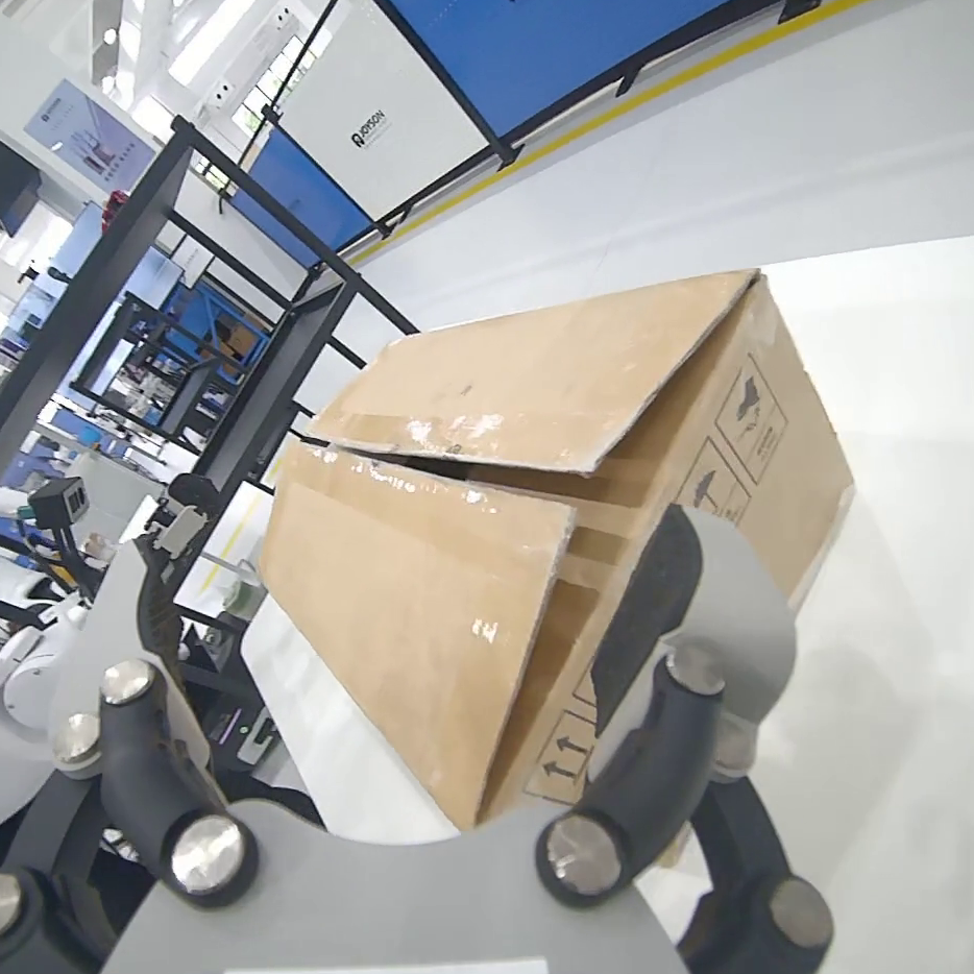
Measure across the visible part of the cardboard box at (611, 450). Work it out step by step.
Actual span ≈ 25.8 cm
Edges: (351, 694), (773, 300)
Apparent span = √((773 - 351)² + (694 - 300)²) = 577 px
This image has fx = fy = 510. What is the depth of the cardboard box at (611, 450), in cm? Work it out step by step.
Distance = focal length × actual span / apparent span = 510 × 25.8 / 577 = 22.8 cm
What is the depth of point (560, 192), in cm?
219.0
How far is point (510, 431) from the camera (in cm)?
22.3
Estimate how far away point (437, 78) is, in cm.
254.0
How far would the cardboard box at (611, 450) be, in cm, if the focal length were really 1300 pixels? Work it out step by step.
Distance = focal length × actual span / apparent span = 1300 × 25.8 / 577 = 58.1 cm
